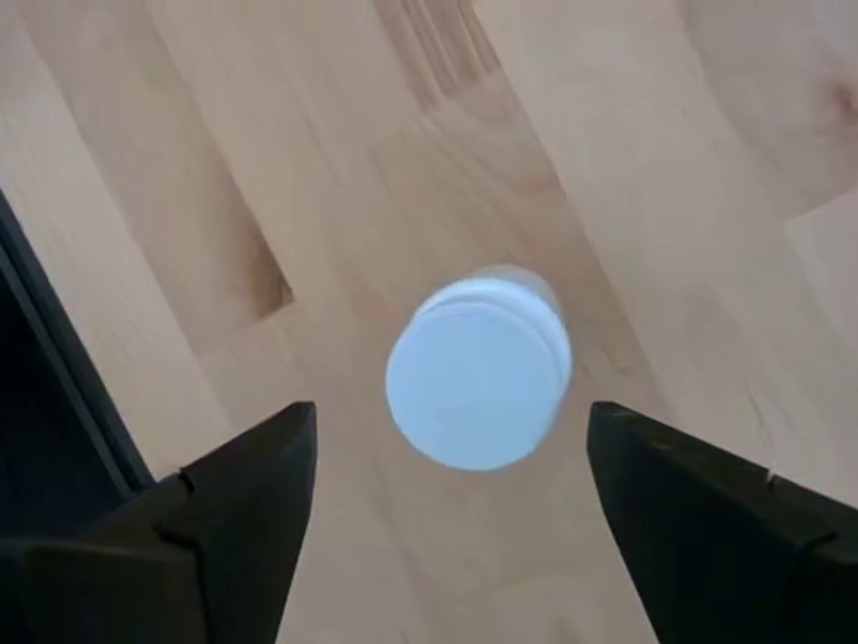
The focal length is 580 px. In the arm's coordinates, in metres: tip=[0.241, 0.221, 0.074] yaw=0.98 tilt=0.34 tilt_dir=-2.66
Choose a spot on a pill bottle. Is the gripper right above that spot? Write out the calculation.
Pill bottle: pixel (479, 369)
Going straight down, the gripper lands at: (456, 412)
Gap right in the image ≈ 0.004 m
Gap up in the image ≈ 0.009 m
Image right, in the arm's axes = (cos(yaw), sin(yaw)) = (cos(0.98), sin(0.98)) = (0.557, 0.830)
Image up, in the arm's axes = (-sin(yaw), cos(yaw)) = (-0.830, 0.557)
Move = gap right × image right + gap up × image up = 0.004 × (0.557, 0.830) + 0.009 × (-0.830, 0.557) = (-0.005, 0.008) m
Goal = tip + move = (0.241, 0.221) + (-0.005, 0.008) = (0.236, 0.229) m
Length of the move = √((-0.005)² + 0.008²) = 0.009 m
Lined up (within 0.02 m)? 0.009 < 0.02, so yes
